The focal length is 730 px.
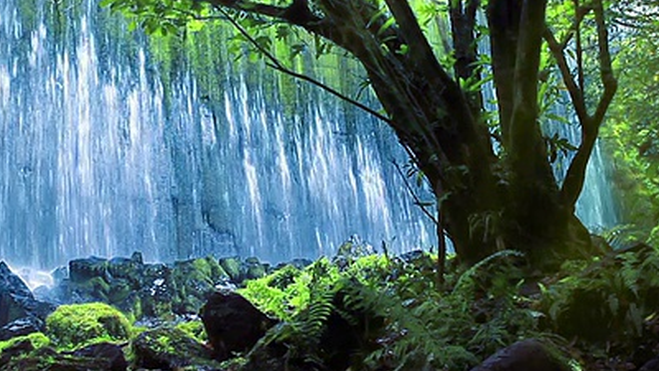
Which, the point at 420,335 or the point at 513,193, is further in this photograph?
the point at 513,193

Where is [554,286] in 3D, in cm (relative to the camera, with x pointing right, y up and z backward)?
(112, -50, -376)

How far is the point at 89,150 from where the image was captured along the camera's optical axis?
23.4 m

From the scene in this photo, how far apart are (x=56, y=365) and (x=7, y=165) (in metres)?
20.1

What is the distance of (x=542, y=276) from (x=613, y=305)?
1091 mm

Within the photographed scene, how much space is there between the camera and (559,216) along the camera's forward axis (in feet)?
15.3

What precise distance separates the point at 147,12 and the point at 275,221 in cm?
2155

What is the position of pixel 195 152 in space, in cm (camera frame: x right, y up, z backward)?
(-468, 115, -2504)

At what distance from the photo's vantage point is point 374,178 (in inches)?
1085

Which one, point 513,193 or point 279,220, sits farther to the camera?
point 279,220

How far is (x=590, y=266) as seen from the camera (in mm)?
3738

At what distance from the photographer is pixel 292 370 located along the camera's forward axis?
3.96 meters

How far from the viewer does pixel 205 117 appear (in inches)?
981

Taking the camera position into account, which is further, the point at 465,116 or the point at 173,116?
the point at 173,116

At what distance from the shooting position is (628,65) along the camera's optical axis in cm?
1283

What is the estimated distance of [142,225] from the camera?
24371 mm

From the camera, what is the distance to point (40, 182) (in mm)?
22446

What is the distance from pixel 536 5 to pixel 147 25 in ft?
9.12

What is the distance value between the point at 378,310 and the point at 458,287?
1.55 ft

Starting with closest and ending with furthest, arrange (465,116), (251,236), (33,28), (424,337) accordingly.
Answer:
1. (424,337)
2. (465,116)
3. (33,28)
4. (251,236)

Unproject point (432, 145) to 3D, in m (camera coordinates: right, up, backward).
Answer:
(0.66, 0.26, -4.76)

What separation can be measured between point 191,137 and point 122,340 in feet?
56.2

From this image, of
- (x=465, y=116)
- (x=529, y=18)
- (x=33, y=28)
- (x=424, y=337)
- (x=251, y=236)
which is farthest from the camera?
(x=251, y=236)
